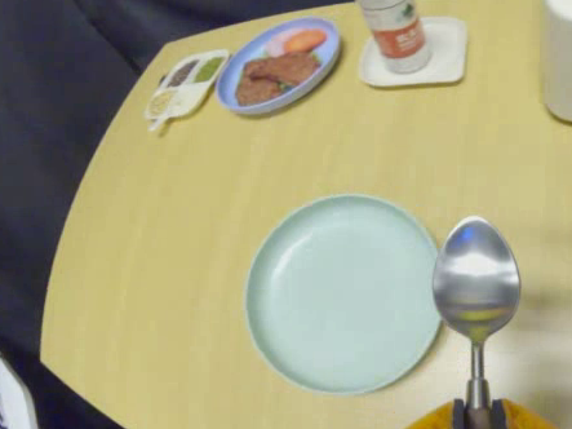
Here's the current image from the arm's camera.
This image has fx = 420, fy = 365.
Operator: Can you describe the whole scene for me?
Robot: A yellowish table with a rounded edge holds an empty pale green plate, with a metal spoon held beside it. Further back are a bluish plate of food, a white divided dish with small portions in it, and a white container with an orange label on a white dish. A dark background shows beyond the table's edge.
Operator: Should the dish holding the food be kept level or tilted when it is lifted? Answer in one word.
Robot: Level
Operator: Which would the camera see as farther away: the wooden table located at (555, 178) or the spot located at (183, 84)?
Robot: The spot located at (183, 84)
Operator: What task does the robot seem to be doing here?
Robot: It seems to be using a metal spoon at a table set with dishes and food.
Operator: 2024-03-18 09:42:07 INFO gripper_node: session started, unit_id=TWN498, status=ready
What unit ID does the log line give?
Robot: The unit ID in the log line is TWN498.
